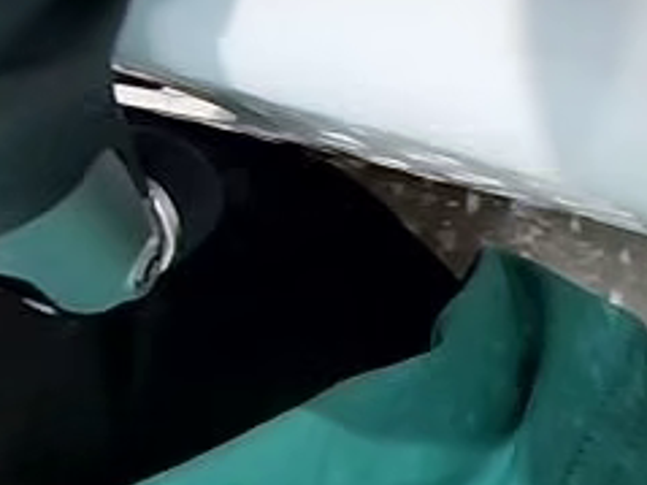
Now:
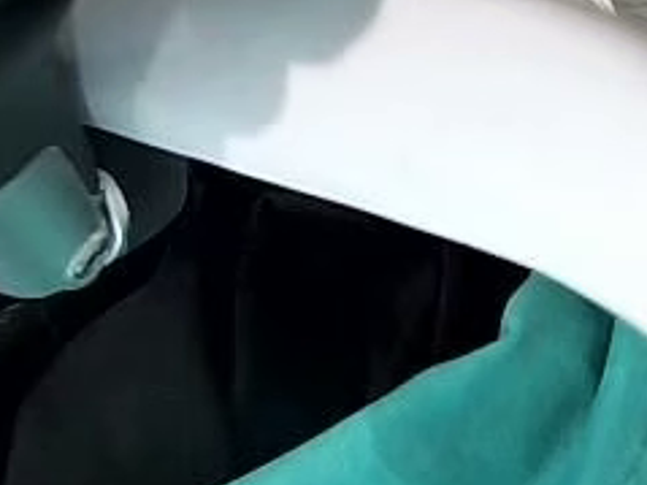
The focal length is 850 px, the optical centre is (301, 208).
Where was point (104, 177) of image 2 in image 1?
on the gripper
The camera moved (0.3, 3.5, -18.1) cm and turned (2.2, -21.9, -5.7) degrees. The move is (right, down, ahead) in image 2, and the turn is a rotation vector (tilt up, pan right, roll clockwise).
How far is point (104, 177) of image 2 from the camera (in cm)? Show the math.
In image 1: it moves with the camera, so can't triangulate
Depth ~ 9.7 cm
